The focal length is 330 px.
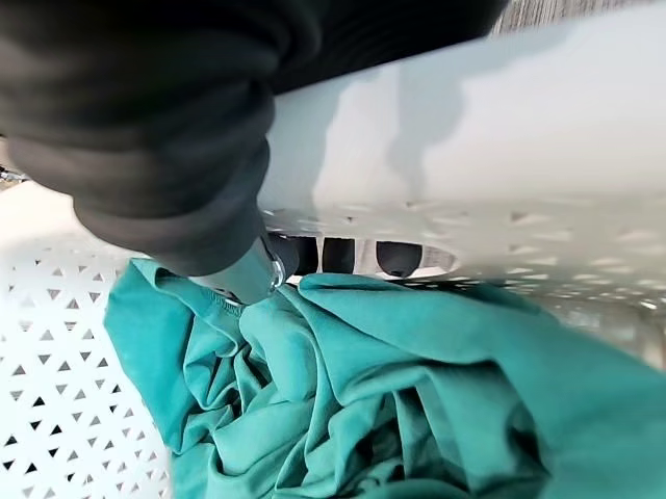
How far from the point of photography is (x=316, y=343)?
111 millimetres

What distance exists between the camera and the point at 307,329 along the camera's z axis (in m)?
0.118

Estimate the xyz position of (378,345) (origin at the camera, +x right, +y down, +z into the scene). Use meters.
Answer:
(0.019, 0.025, 0.100)

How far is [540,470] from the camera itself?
0.080 metres

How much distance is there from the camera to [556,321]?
0.088 meters

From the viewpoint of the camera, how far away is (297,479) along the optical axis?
12.2 cm

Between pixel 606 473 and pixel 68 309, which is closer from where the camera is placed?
pixel 606 473

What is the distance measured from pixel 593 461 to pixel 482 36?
9.4 centimetres

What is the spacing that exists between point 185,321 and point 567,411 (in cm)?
15.3

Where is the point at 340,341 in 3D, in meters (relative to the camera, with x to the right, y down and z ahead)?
(0.008, 0.024, 0.104)

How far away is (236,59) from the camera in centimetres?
4.3

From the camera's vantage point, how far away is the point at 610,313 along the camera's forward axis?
0.114 metres

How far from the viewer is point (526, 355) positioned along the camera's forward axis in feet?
0.269

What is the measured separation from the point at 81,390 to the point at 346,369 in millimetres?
152

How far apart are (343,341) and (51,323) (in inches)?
5.64

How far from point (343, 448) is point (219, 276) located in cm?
6.9

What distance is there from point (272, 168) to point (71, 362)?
164 mm

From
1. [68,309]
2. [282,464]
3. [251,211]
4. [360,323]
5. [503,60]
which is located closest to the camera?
[503,60]

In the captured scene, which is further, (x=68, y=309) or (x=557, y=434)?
(x=68, y=309)

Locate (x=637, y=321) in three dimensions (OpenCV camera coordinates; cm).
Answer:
(11.2, 2.0, 11.2)

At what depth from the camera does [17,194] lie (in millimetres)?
110

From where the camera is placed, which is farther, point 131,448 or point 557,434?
point 131,448

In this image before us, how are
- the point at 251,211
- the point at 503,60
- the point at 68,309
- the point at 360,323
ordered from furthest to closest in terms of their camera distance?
the point at 68,309, the point at 360,323, the point at 251,211, the point at 503,60
